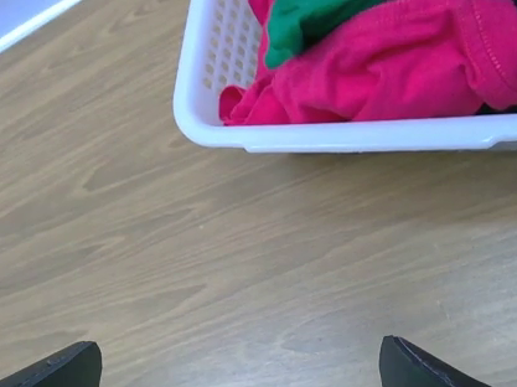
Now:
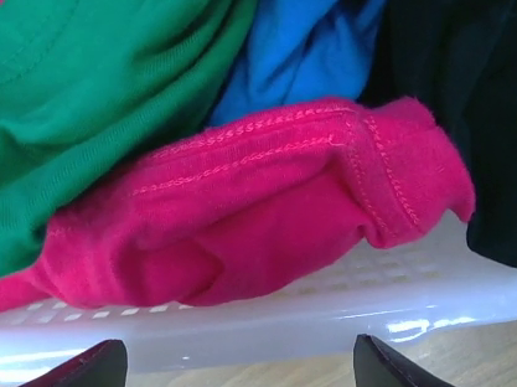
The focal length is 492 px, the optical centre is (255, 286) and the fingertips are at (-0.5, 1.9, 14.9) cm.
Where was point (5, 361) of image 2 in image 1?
[252, 139]
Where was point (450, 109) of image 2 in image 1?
out of view
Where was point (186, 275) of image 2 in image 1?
[359, 91]
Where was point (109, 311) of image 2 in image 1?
[312, 124]
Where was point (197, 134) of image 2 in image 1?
[382, 2]
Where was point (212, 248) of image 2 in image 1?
[377, 70]
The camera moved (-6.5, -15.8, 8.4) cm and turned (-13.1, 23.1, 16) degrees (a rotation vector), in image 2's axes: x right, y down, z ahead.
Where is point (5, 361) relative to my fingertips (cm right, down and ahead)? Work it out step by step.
Same point in image 1: (252, 139)
Lens distortion: small
With the camera's turn undone = (252, 139) rotated by (13.1, -23.1, -16) degrees = (-40, 19)
Shift in y = 19 - 361 = -342 px
Pixels from centre = 19 - 286 = -267 px
Depth = (focal length × move down - pixels from centre × move ahead) / shift = (492 × (-15.8) - (-267) × 8.4) / (-342) = (-7773.6 - (-2242.8)) / (-342) = -5530.8 / (-342) = 16.2 cm
Right of the camera = (x - centre x) × depth / focal length = (5 - 255) × 16.2 / 492 = -8.2 cm
Down from the camera = (y - centre y) × depth / focal length = (361 - 286) × 16.2 / 492 = 2.5 cm
Offset = (right, down, depth) - fingertips = (-8.2, 2.5, 16.2) - (-0.5, 1.9, 14.9) = (-7.7, 0.6, 1.3) cm
Between the fingers? no
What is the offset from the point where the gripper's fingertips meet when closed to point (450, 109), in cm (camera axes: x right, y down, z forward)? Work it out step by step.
Same point in image 1: out of view, so can't triangulate
Estimated depth ≈ 13.3 cm
Right of the camera = (x - centre x) × depth / focal length = (450 - 255) × 13.3 / 492 = 5.3 cm
Down from the camera = (y - centre y) × depth / focal length = (109 - 286) × 13.3 / 492 = -4.8 cm
Offset = (right, down, depth) - fingertips = (5.3, -4.8, 13.3) - (-0.5, 1.9, 14.9) = (5.8, -6.7, -1.6) cm
Between the fingers? no
